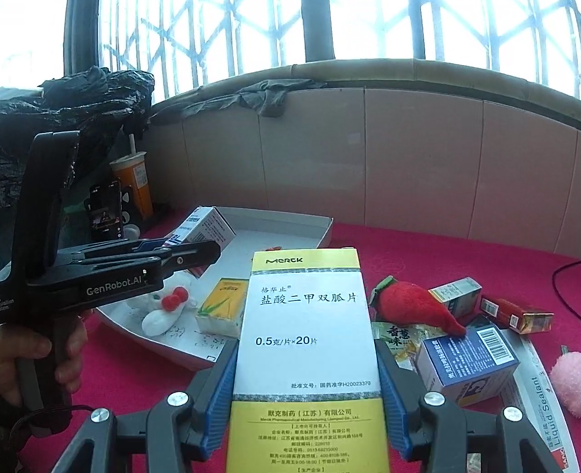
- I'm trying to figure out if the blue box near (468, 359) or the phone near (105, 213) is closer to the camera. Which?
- The blue box
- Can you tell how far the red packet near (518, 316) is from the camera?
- 7.7 inches
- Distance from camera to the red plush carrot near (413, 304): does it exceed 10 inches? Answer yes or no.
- No
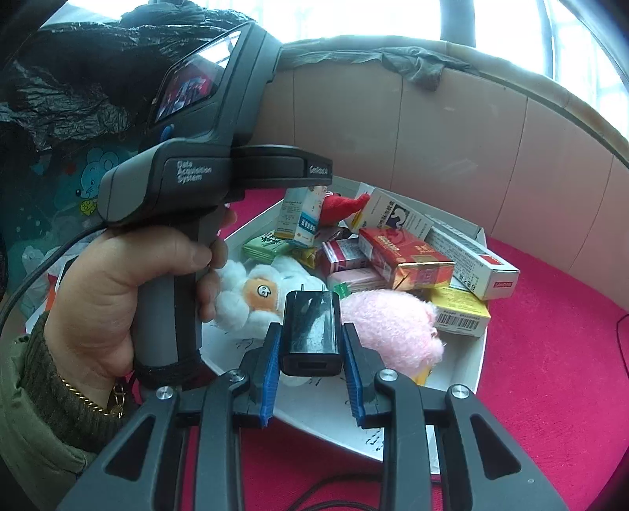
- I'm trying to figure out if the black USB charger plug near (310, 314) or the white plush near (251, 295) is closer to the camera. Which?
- The black USB charger plug
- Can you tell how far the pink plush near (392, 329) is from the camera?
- 5.1 inches
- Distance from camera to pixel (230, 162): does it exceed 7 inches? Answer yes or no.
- No
